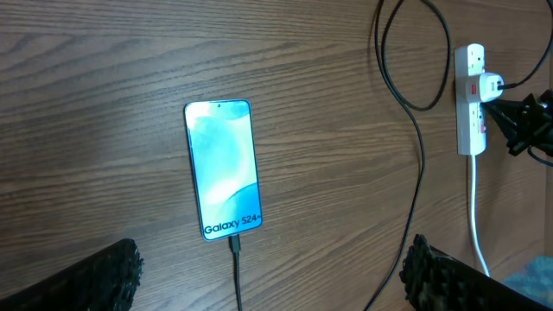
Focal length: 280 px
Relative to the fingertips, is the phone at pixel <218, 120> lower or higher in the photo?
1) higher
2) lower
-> 1) higher
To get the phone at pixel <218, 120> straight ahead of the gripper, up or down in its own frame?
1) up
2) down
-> 2) down
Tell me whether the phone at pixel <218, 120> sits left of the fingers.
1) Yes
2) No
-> 1) Yes
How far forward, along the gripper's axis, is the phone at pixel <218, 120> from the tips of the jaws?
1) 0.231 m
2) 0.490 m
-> 1) 0.231 m
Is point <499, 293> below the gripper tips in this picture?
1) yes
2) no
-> 1) yes
